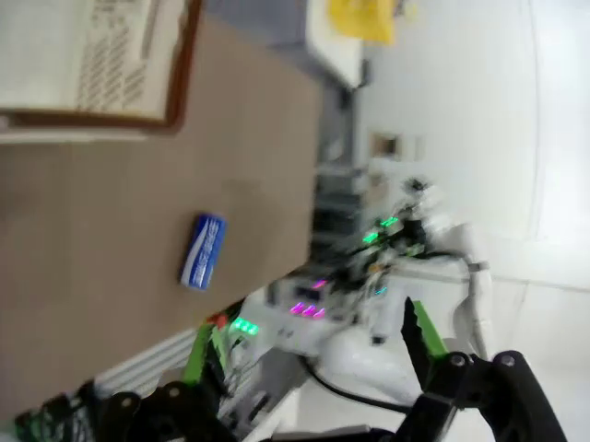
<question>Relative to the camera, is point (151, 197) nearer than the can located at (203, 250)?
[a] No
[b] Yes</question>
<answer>[b]</answer>
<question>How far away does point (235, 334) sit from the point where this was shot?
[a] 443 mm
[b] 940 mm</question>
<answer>[b]</answer>
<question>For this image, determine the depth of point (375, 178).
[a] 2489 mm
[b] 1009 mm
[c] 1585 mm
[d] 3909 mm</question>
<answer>[a]</answer>
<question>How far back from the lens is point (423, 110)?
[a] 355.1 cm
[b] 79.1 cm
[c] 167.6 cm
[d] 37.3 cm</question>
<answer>[a]</answer>
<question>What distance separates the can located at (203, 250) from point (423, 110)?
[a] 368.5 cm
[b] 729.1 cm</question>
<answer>[a]</answer>
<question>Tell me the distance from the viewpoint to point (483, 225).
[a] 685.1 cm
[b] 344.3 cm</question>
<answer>[b]</answer>
